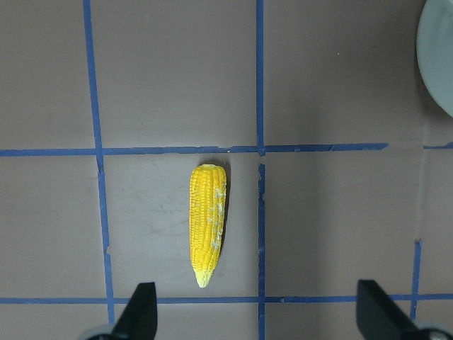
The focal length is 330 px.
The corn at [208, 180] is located 29.2 centimetres from the end effector's fingertips.
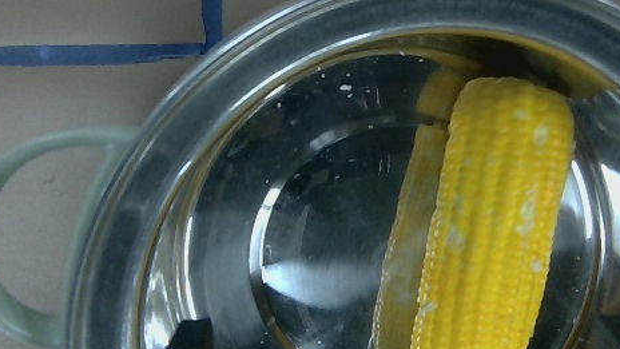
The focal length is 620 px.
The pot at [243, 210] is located 13.6 centimetres from the end effector's fingertips.
